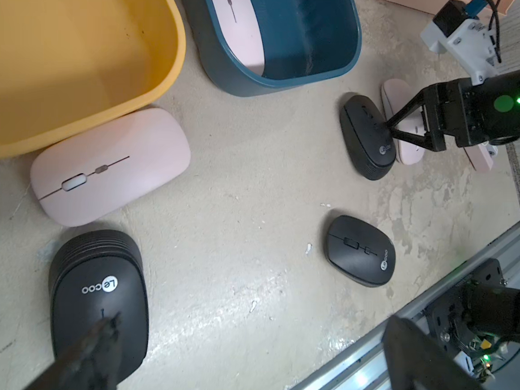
(1) Is 400 millimeters more than the distance from the fingertips to the black mouse at <361, 251>? (yes/no)
Solution: Yes.
(2) Is the yellow storage box at <15, 25> left or right of the gripper, and by how much?
Solution: 175 millimeters to the left.
(3) Suppose you drive the end effector forward by 100 millimeters. Would you still come up short of the yellow storage box at <15, 25>? (yes/no)
Solution: Yes.
(4) Looking at the wrist feed, should the fingers be moved up or down to point at the yellow storage box at <15, 25>?
Solution: Up.
